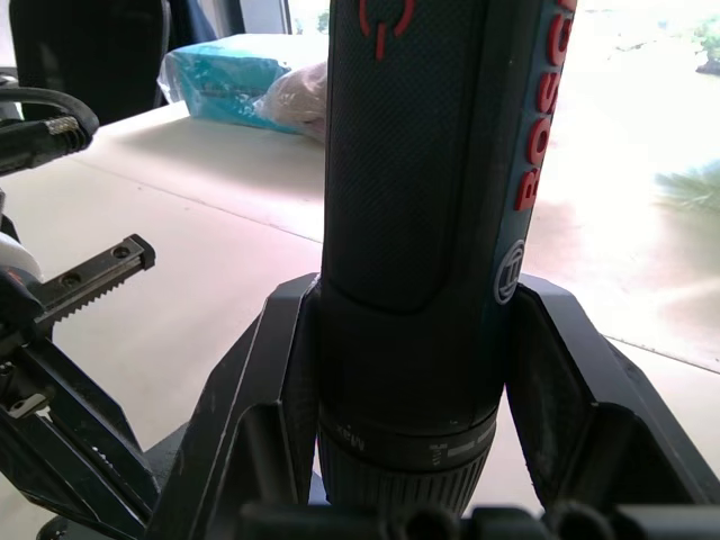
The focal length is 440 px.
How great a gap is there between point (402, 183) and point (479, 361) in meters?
0.033

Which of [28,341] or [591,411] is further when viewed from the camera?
[28,341]

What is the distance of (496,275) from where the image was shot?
0.218 ft

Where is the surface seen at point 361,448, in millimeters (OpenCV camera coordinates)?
(1, 34, 82)

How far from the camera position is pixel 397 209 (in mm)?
63

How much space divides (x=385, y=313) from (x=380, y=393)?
0.051 ft

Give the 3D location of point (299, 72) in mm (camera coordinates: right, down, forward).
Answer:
(-63, -212, 472)

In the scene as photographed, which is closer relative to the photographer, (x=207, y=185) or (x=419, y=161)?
(x=419, y=161)

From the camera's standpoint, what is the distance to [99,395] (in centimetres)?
12.3

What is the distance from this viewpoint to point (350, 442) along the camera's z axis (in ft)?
0.275

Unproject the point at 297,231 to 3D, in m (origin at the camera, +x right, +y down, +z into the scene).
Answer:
(-0.048, -0.030, 0.352)

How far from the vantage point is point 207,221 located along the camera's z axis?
1.260ft

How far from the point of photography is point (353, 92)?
0.062 meters

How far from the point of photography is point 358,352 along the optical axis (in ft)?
0.246

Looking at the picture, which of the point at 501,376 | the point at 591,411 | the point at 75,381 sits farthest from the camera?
the point at 75,381

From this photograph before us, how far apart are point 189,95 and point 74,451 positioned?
60.7 centimetres

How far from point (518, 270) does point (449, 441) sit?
3.3 cm

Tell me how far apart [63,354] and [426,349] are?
0.113 meters

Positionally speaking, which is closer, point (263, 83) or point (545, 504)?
point (545, 504)

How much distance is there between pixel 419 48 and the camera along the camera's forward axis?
2.21 inches

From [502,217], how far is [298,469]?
4.7cm

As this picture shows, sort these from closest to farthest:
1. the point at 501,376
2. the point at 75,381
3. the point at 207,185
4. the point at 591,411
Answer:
the point at 591,411
the point at 501,376
the point at 75,381
the point at 207,185

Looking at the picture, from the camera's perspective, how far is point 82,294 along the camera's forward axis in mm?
136
